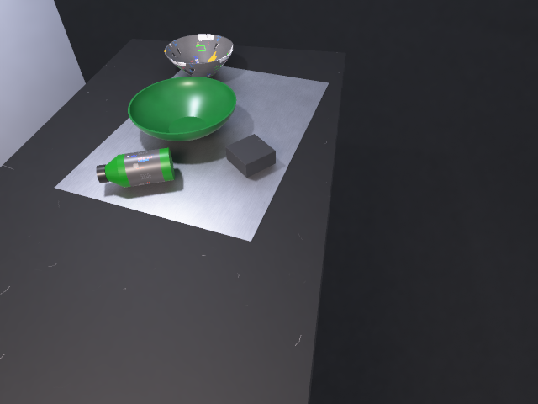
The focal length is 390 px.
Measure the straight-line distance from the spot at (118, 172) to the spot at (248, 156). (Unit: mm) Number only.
212
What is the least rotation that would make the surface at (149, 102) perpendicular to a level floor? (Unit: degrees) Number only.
43
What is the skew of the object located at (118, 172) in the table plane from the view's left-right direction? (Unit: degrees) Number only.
12
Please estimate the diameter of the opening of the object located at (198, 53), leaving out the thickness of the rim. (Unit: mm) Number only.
156
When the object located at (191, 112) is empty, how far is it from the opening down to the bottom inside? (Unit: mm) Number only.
56
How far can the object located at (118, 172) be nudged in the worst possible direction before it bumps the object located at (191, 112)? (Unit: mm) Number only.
23
